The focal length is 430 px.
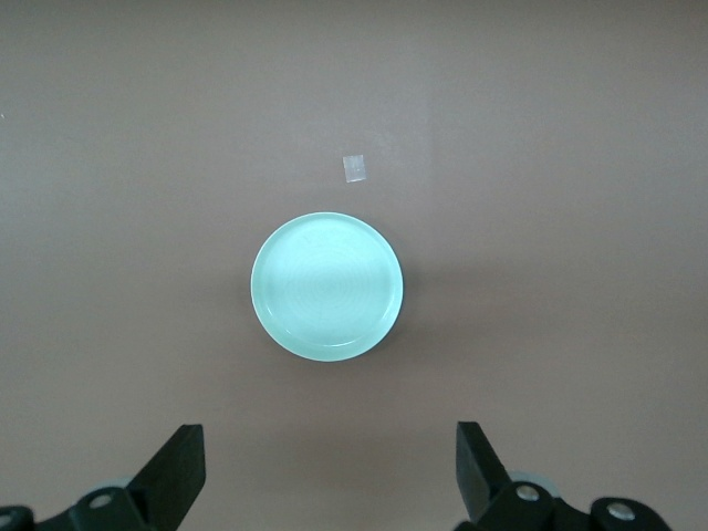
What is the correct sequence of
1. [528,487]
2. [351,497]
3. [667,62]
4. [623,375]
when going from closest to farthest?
[528,487] → [667,62] → [623,375] → [351,497]

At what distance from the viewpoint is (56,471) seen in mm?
588

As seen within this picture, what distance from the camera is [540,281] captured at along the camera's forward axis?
526 millimetres

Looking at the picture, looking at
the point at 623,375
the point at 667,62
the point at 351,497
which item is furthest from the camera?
the point at 351,497

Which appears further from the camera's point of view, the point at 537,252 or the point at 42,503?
the point at 42,503

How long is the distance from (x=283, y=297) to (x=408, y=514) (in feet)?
1.132

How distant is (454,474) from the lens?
57.0cm

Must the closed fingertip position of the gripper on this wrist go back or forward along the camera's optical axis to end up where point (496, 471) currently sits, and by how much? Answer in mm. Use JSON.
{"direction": "back", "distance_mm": 49}

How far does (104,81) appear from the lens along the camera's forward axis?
500 mm

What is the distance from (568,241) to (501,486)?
46.9cm

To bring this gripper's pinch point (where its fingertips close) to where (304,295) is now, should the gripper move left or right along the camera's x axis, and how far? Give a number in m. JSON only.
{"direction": "left", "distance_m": 0.056}

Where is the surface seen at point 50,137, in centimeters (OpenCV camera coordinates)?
(-37.1, -16.0, 51.3)

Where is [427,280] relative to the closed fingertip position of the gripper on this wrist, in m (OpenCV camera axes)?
(0.097, -0.050, 0.366)

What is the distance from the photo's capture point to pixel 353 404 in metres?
0.560

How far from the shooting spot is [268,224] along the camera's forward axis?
52.4 centimetres

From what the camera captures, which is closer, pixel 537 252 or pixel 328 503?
pixel 537 252

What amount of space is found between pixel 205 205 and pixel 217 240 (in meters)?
0.045

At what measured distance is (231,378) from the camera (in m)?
0.558

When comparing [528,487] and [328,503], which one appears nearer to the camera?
[528,487]

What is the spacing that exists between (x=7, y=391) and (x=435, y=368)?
0.570 m

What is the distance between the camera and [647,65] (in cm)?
48.1

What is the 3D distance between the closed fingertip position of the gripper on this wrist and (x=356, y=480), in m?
0.470

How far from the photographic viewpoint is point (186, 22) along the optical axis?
487 millimetres

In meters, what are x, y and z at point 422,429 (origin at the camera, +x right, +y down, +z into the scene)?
(0.085, 0.210, 0.563)

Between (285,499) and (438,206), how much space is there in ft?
1.455

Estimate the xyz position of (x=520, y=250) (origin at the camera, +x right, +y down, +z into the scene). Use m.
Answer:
(0.198, -0.024, 0.521)

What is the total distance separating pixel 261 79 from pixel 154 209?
0.671ft
